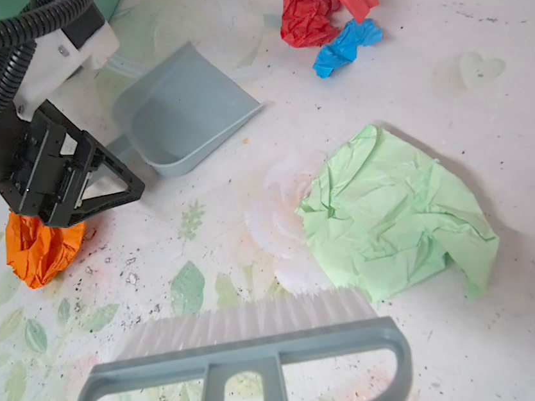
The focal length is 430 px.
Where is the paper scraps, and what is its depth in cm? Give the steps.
Pixel: (394, 214)
Edge pixels: (316, 178), (485, 285)
Span in pixels = √((485 − 316)² + (285 − 178)²) = 200 px
Physical span ≈ 13.3 cm
Depth = focal length × physical span / span in pixels = 430 × 13.3 / 200 = 28.6 cm
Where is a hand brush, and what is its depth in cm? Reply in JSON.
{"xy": [242, 354], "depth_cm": 12.2}
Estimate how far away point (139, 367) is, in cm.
12.3
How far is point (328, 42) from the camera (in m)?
0.394
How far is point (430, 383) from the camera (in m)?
0.271
